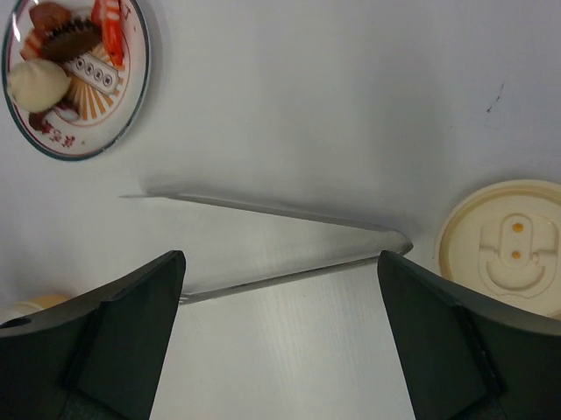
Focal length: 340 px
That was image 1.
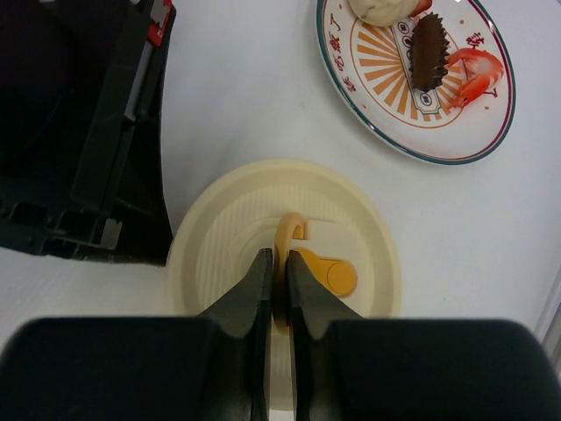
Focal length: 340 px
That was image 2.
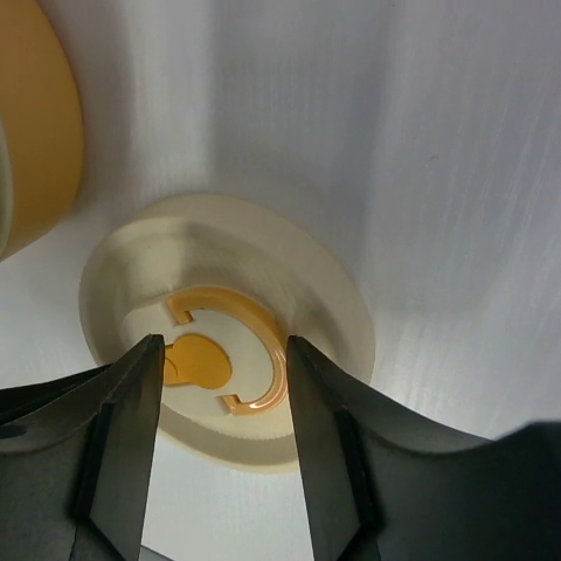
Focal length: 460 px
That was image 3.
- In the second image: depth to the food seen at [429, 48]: 281 mm.
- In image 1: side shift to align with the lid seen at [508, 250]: Right 173 mm.
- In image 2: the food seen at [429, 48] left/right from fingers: Right 123 mm.
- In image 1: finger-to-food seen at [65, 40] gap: 352 mm.
